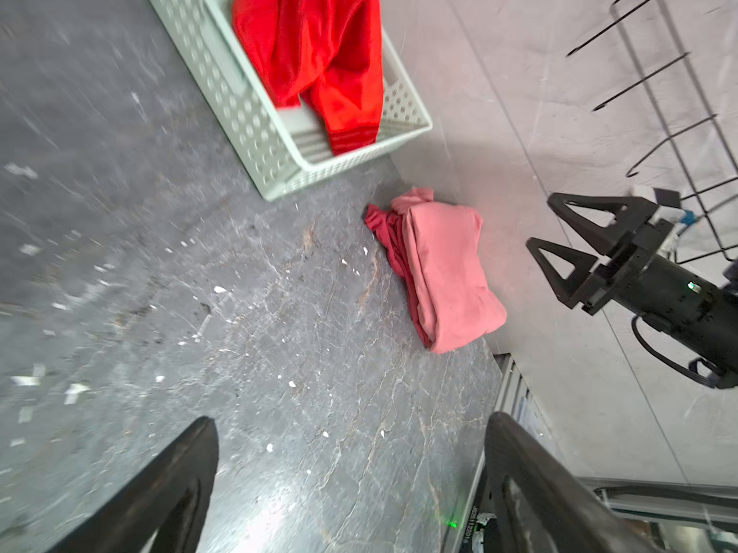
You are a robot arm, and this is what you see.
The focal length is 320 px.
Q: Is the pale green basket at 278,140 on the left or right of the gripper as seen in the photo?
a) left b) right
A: a)
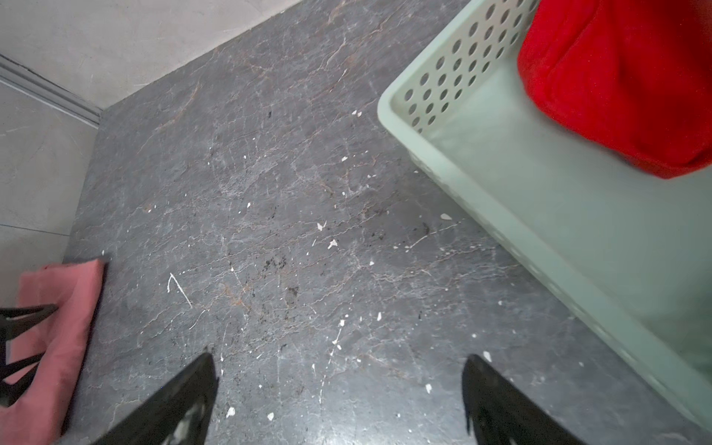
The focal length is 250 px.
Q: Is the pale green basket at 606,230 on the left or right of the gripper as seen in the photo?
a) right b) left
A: a)
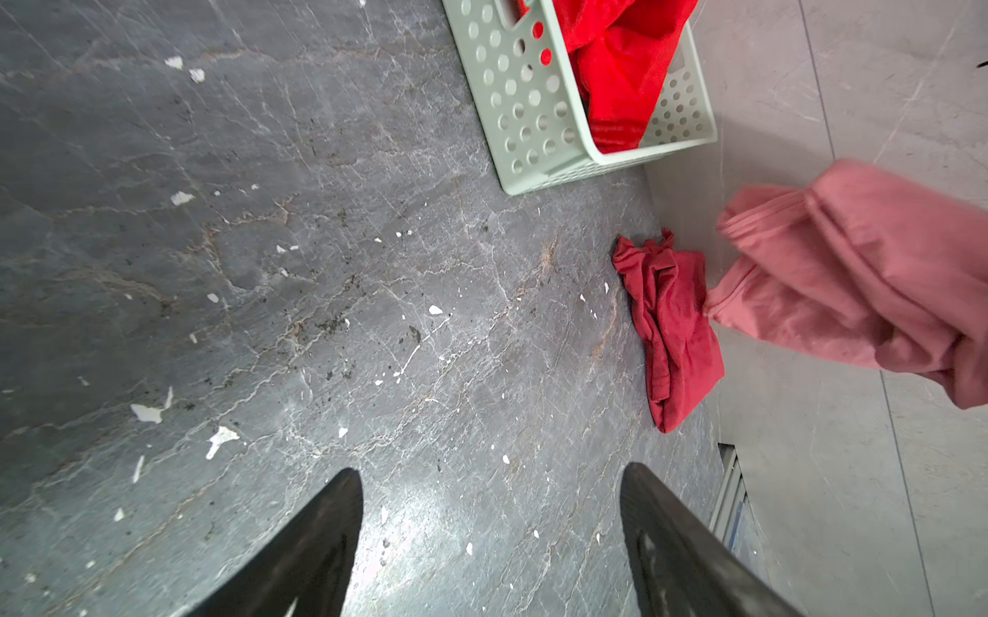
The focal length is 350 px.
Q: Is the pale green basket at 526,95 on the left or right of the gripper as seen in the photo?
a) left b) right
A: b)
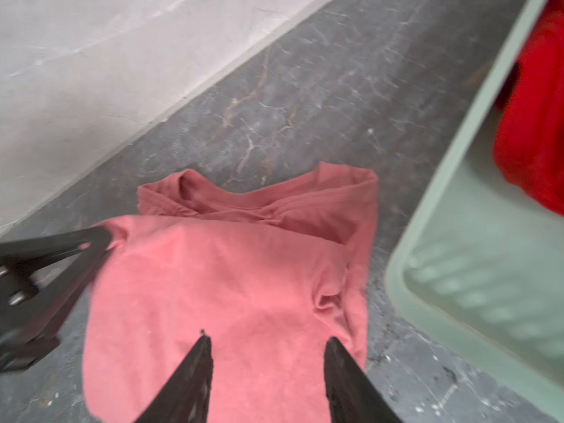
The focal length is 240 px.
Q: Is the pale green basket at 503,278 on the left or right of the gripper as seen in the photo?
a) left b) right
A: b)
